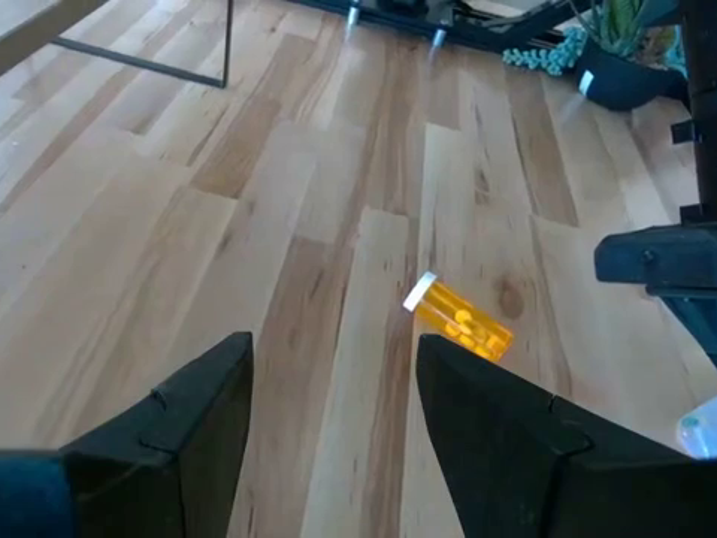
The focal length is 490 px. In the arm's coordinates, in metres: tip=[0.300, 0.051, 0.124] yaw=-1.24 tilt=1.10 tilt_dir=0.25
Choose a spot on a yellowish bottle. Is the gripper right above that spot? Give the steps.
Yellowish bottle: at (435, 304)
Spot straight below the gripper: (276, 532)
Offset right in the image ~ 0.092 m
Offset up in the image ~ 0.127 m
Image right, in the arm's axes = (cos(yaw), sin(yaw)) = (cos(-1.24), sin(-1.24)) = (0.325, -0.946)
Image up, in the arm's axes = (-sin(yaw), cos(yaw)) = (0.946, 0.325)
Move = offset right * image right + offset up * image up = 0.092 * (0.325, -0.946) + 0.127 * (0.946, 0.325) = (0.150, -0.046) m
New position = tip + move = (0.300, 0.051) + (0.150, -0.046) = (0.450, 0.005) m
Length of the move = sqrt(0.150**2 + (-0.046)**2) = 0.157 m
Lined up (within 0.02 m)? 0.157 >= 0.02, so no
